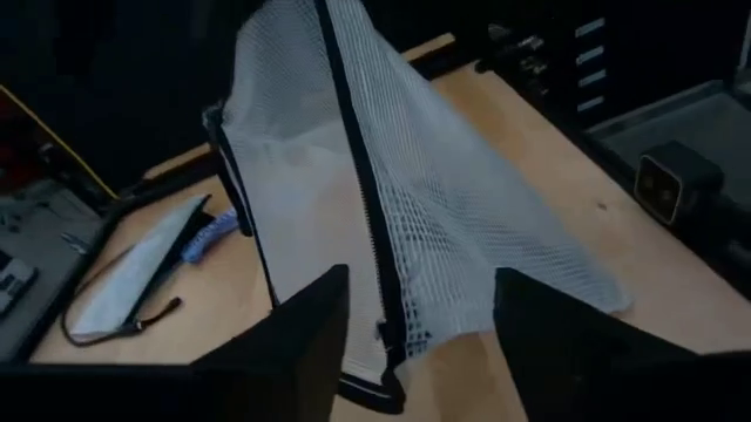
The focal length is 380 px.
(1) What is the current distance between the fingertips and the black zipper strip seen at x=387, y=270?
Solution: 22 millimetres
